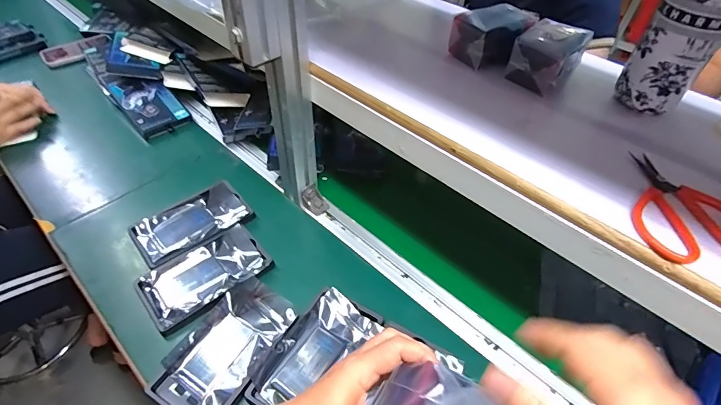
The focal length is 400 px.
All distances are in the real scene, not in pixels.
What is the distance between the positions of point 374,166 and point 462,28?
27.6 cm

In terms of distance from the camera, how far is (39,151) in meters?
0.708

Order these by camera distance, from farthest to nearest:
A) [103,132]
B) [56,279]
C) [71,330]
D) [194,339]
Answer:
[71,330], [56,279], [103,132], [194,339]

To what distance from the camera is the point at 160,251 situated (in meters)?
0.555

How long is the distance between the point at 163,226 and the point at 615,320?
62.5 cm

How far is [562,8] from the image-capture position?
870 mm

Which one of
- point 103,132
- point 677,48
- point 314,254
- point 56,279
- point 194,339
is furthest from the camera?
point 56,279

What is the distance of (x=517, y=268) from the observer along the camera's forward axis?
0.658m

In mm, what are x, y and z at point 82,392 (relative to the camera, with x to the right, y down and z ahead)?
(-761, 520, 1091)

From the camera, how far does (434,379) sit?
0.279m

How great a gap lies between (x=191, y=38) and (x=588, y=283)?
0.827 m

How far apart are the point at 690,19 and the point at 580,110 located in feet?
0.438

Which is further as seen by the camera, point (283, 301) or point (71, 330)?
point (71, 330)

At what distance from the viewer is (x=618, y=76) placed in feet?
1.506

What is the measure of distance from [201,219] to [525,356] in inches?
18.80

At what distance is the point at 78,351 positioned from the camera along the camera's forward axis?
3.561ft

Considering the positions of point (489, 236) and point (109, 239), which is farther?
point (489, 236)

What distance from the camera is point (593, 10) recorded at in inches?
32.98

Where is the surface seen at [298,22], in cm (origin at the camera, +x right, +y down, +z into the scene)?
(-6.9, -20.2, 44.5)

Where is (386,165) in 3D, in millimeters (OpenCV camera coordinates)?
(46, -65, 701)

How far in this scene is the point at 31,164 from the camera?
0.681 metres

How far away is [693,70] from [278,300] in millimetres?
520

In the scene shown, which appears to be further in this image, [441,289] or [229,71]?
[229,71]
